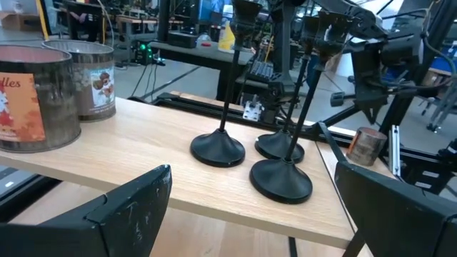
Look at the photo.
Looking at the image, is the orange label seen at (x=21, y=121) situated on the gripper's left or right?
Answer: From what I can see, left.
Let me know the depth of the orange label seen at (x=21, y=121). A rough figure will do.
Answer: Close to 8 inches.
